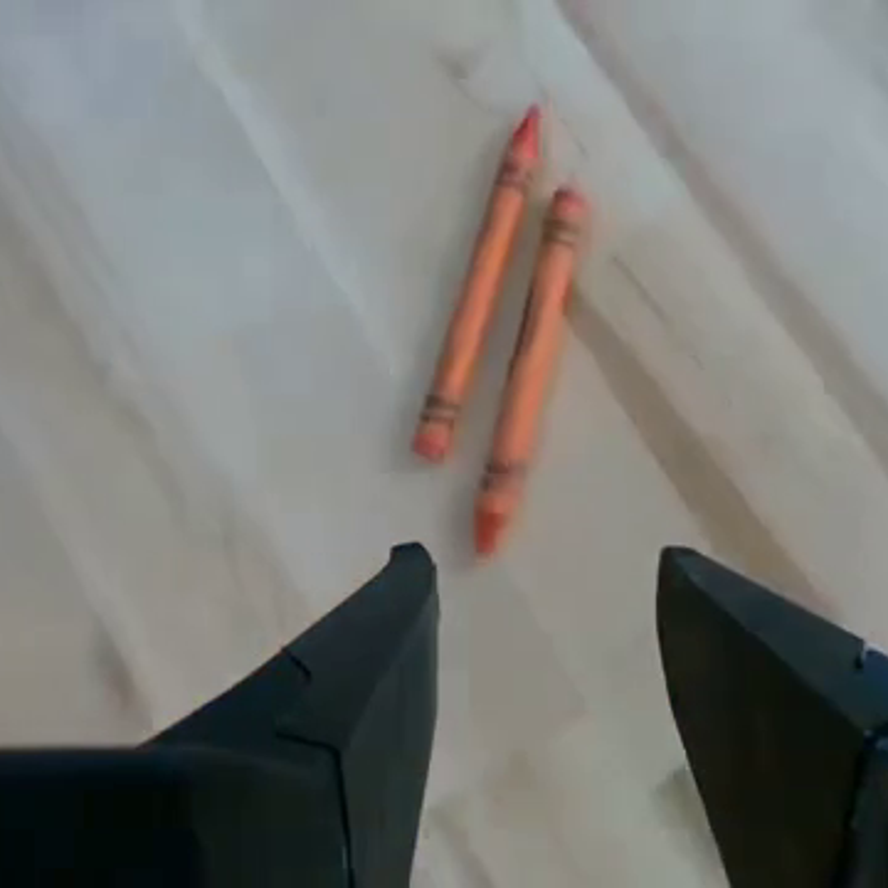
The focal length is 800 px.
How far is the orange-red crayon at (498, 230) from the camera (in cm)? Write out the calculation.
Actual size ≈ 9.1 cm
Edges: (427, 456), (538, 108)
Size in pixels = √((538 − 427)² + (456 − 108)²) = 365 px
Depth = focal length × actual size / size in pixels = 800 × 9.1 / 365 = 19.9 cm
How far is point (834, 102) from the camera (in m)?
0.197
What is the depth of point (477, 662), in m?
0.185
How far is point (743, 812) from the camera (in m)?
0.079
